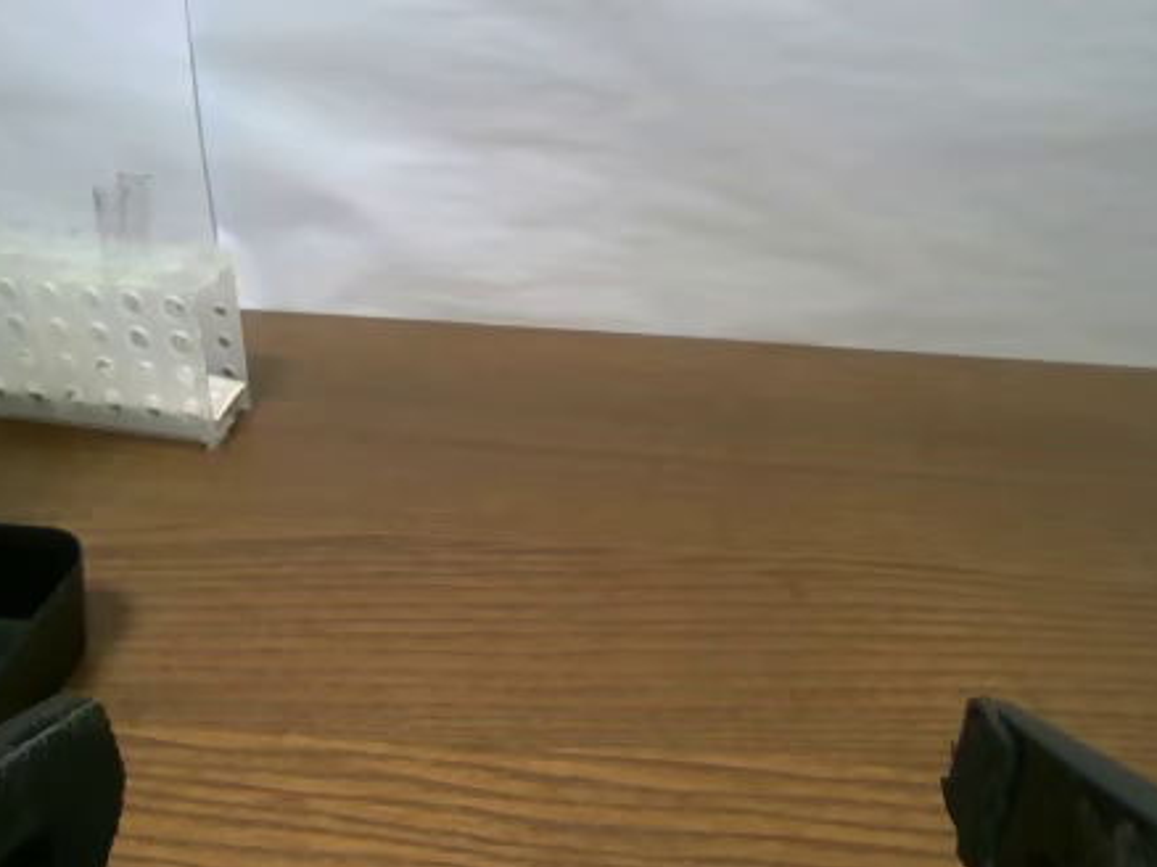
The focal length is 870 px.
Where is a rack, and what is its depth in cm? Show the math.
Position in the image: (62, 334)
Edges: (45, 420), (62, 235)
Apparent size = √((62 − 45)² + (420 − 235)²) = 186 px
Actual size ≈ 9.8 cm
Depth = focal length × actual size / apparent size = 870 × 9.8 / 186 = 45.8 cm
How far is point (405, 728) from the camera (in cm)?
31.6
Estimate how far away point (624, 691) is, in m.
0.340
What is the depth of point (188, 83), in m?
0.550
